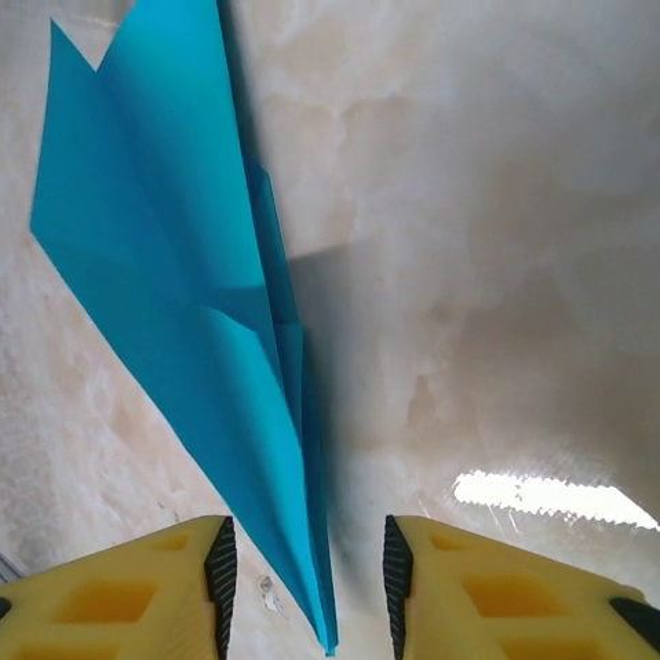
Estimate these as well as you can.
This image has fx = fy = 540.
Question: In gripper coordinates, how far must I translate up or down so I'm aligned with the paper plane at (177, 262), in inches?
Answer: 0.9 up

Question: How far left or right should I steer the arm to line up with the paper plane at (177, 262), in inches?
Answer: 1.5 left

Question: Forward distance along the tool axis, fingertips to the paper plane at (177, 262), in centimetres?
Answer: 8.7

